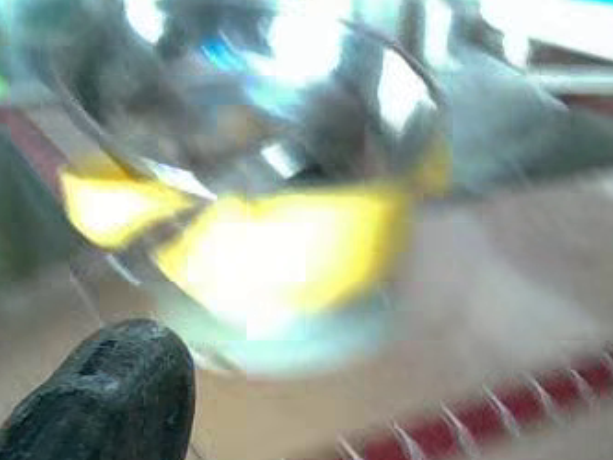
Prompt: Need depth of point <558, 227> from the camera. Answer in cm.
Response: Roughly 40.3 centimeters.

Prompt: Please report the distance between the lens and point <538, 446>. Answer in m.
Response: Roughly 0.260 meters.

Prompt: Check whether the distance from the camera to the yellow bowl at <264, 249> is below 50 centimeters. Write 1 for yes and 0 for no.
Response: 1

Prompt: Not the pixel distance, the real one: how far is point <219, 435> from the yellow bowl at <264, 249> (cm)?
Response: Roughly 6.3 centimeters.

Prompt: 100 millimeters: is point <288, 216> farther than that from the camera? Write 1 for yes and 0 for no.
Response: 1

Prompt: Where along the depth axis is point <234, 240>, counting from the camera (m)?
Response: Roughly 0.249 meters.

